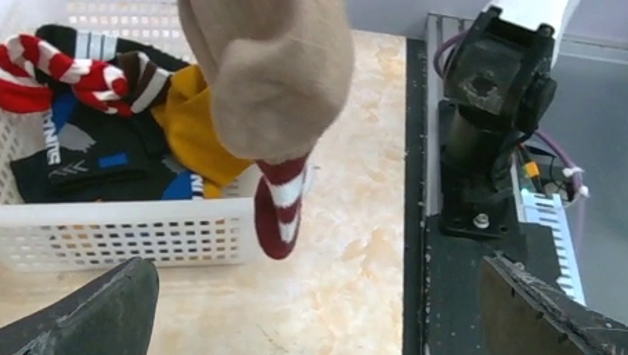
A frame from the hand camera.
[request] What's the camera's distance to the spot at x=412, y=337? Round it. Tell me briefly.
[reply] 17 in, roughly.
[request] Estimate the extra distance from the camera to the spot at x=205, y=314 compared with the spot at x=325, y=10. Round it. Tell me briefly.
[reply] By about 10 in.
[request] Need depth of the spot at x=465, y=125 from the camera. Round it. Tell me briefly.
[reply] 21 in.
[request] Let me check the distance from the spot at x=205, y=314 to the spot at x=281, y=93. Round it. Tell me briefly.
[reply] Around 11 in, point to point.
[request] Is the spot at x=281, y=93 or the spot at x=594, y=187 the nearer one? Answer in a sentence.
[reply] Pretty sure it's the spot at x=281, y=93.
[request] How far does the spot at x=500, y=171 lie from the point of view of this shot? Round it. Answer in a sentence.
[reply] The spot at x=500, y=171 sits about 22 in away.
